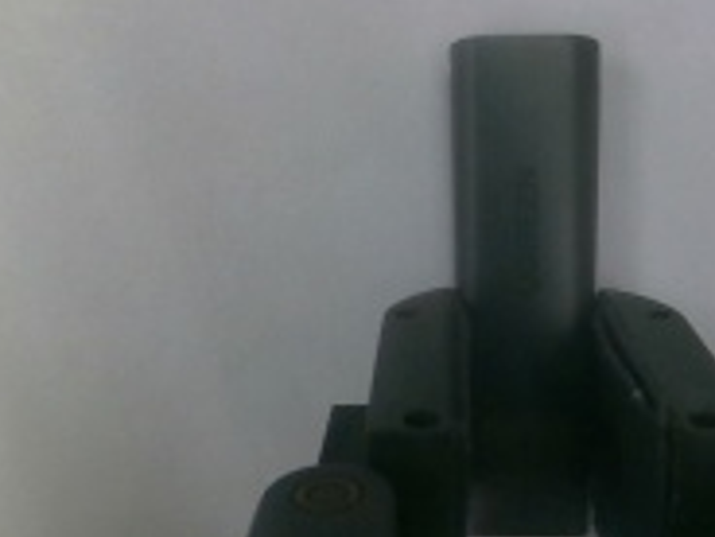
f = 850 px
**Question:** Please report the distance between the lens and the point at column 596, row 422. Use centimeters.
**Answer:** That's 8.3 cm.

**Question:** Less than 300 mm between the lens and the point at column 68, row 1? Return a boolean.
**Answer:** true

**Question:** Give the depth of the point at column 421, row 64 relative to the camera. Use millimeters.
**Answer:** 113 mm, roughly.

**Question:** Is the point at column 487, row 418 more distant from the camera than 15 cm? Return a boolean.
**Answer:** false

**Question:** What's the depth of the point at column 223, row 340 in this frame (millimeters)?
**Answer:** Estimated at 116 mm.

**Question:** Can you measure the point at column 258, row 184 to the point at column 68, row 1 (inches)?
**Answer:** Looks like 1.4 in.

